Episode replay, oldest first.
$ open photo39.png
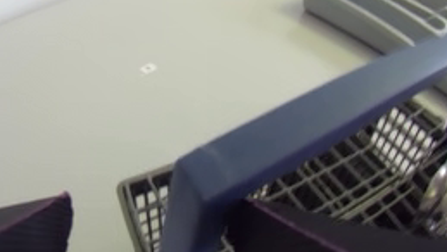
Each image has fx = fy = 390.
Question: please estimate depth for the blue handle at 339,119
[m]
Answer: About 0.108 metres.

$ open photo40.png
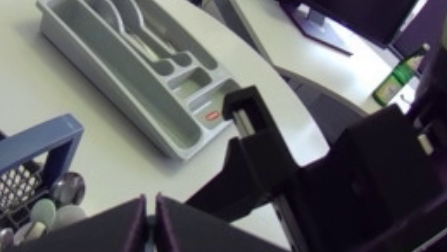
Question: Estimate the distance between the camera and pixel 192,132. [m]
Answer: About 0.624 metres.

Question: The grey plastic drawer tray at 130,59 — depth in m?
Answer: About 0.630 metres.

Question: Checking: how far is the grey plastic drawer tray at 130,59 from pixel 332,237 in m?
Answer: About 0.523 metres.

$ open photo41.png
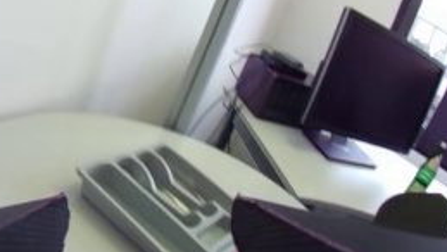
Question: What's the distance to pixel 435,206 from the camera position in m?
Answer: About 0.248 metres.

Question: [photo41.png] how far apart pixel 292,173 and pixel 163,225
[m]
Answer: About 0.627 metres.

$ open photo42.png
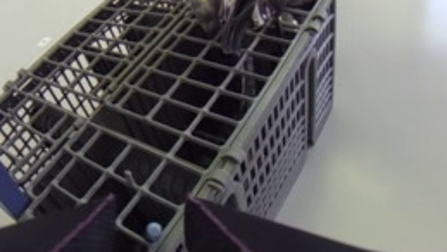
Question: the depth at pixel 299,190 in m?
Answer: About 0.275 metres.

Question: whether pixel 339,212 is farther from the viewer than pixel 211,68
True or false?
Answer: True.

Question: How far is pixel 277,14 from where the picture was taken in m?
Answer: About 0.203 metres.

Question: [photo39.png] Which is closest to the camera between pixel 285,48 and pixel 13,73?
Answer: Pixel 13,73.

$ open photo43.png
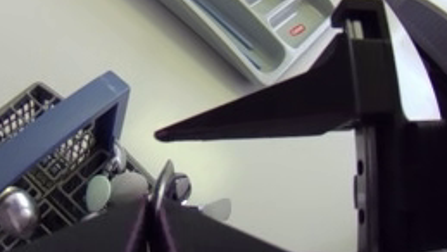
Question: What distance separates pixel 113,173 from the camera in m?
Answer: About 0.252 metres.

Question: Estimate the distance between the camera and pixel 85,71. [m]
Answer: About 0.440 metres.

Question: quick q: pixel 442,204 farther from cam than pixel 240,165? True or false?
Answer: False.

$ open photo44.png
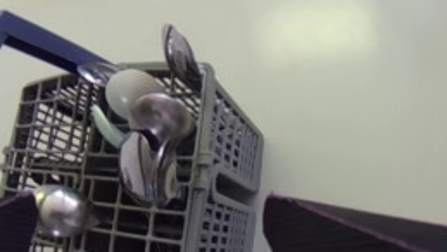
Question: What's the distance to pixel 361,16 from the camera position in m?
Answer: About 0.310 metres.

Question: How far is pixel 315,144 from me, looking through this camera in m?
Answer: About 0.294 metres.

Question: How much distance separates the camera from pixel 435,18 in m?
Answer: About 0.285 metres.

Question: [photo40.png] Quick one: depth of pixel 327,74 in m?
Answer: About 1.259 metres.

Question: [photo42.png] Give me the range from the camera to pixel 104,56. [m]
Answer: About 0.223 metres.

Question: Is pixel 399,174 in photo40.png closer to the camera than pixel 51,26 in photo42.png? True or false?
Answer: True.

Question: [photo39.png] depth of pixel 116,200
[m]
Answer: About 0.331 metres.

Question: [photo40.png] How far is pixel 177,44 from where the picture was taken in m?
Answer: About 0.796 metres.

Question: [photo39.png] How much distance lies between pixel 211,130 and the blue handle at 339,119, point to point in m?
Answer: About 0.302 metres.

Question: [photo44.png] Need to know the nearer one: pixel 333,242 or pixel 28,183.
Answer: Pixel 333,242.

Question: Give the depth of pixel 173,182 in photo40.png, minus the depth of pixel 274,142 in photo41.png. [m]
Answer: -0.870 metres.

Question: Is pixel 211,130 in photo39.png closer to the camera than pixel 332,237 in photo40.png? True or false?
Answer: False.

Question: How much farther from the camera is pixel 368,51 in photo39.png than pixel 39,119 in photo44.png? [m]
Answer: 0.305 metres.

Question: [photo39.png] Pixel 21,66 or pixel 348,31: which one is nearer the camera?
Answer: Pixel 21,66.

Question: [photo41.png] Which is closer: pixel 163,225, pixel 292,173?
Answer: Pixel 163,225.

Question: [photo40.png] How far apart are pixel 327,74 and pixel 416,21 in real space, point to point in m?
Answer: About 0.670 metres.

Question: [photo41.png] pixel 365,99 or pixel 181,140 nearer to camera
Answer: Pixel 181,140.

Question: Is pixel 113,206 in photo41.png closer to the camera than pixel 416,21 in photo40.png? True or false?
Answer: True.

